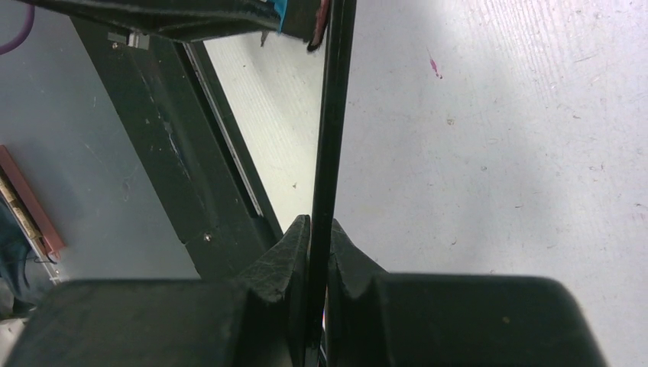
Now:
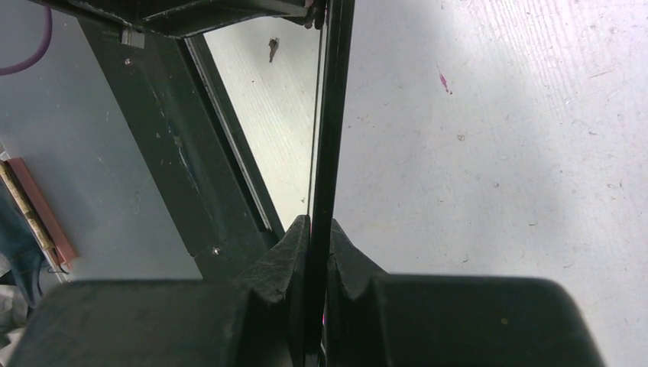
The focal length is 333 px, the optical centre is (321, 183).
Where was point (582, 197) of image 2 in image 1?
[566, 179]
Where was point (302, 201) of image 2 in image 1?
[294, 187]
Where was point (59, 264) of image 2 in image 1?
[47, 254]
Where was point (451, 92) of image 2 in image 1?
[441, 77]
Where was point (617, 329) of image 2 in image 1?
[595, 305]
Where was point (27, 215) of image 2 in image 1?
[12, 203]
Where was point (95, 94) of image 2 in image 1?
[81, 79]
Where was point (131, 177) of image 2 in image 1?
[120, 164]
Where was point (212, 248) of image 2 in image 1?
[204, 234]
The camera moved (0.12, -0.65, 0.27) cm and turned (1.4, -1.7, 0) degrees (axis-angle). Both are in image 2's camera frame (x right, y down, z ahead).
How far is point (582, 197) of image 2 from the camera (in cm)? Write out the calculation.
In image 1: (566, 179)
Lens distortion: small
Without the rotation = (566, 179) rotated by (-1.4, 1.7, 0) degrees = (582, 187)
Parallax in y = 187 − 197 = -10 px
Pixels from centre = 187 − 183 = 4 px
Depth = (focal length × move down − pixels from centre × move ahead) ÷ parallax = (333 × (-0.65) − 4 × 0.27) ÷ (-10) = (-216.45 − 1.08) ÷ (-10) = -217.53 ÷ (-10) = 21.8 cm
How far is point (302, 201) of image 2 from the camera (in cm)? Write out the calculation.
In image 1: (294, 187)
Lens distortion: small
Without the rotation = (294, 187) rotated by (-1.4, 1.7, 0) degrees = (304, 195)
Parallax in y = 195 − 201 = -6 px, too small to triangulate
Depth by eye ≈ 33.0 cm
